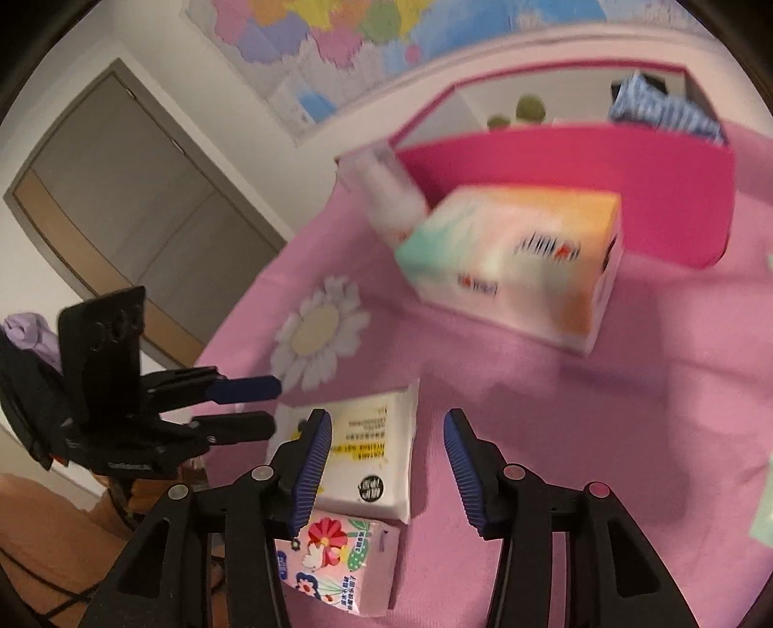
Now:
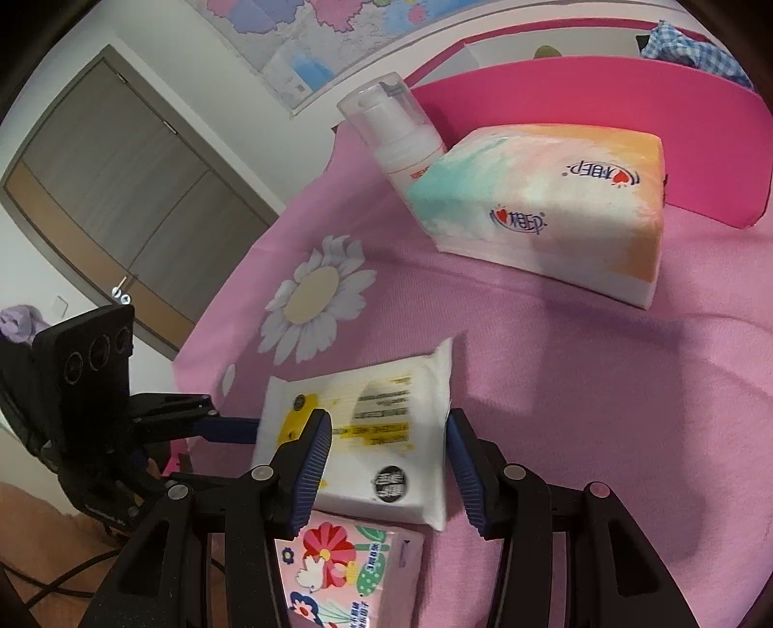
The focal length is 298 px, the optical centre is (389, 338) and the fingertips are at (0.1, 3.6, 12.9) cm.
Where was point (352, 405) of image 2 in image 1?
[344, 428]
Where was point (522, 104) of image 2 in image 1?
[496, 168]
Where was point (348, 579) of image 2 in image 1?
[341, 558]
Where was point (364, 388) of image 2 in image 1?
[353, 415]
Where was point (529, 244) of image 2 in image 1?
[489, 303]
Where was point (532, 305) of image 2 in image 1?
[492, 351]
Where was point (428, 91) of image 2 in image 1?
[412, 155]
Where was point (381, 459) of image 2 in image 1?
[365, 470]
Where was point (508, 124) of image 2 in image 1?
[485, 184]
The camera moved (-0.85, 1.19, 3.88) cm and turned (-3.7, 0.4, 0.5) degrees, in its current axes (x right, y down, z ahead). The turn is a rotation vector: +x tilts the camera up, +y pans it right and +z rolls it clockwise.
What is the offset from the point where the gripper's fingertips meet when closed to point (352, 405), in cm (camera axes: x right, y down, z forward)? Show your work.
Same point in image 1: (344, 428)
Lens distortion: small
Corrected for the turn = (344, 428) rotated by (3.7, -0.4, -0.5) degrees = (343, 408)
Disparity in x = 343 - 352 = -9 px, too small to triangulate
Depth by eye ≈ 14.6 cm
Right of the camera = (x - centre x) * depth / focal length = (352 - 389) * 14.6 / 298 = -1.8 cm
Down from the camera = (y - centre y) * depth / focal length = (405 - 338) * 14.6 / 298 = 3.3 cm
Offset = (right, down, depth) - fingertips = (-1.8, 3.3, 14.6) - (0.1, 3.6, 12.9) = (-1.9, -0.3, 1.7) cm
Would closing now pinch that exact spot? no
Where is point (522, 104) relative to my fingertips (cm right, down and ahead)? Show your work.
Same point in image 1: (496, 168)
Lens distortion: too large to triangulate
Depth by eye ≈ 12.1 cm
Right of the camera ≈ 7.8 cm
Down from the camera ≈ -13.7 cm
Offset = (right, down, depth) - fingertips = (7.8, -13.7, 12.1) - (0.1, 3.6, 12.9) = (7.7, -17.3, -0.8) cm
Would closing now pinch that exact spot? no
